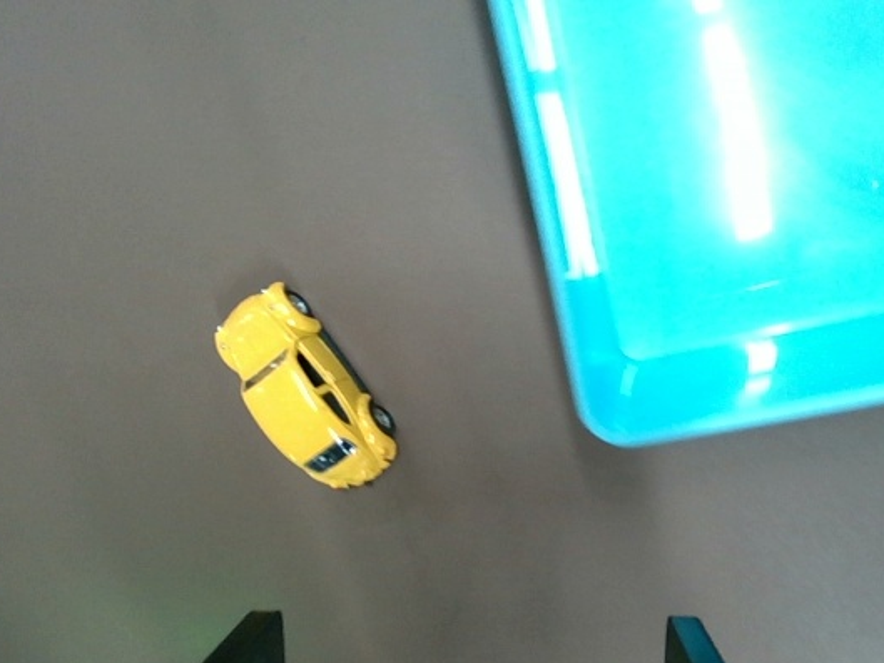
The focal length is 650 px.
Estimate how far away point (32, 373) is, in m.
0.359
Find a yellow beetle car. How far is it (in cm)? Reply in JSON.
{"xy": [304, 393], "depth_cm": 29.7}
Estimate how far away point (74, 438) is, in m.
0.364
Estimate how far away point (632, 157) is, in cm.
28.3
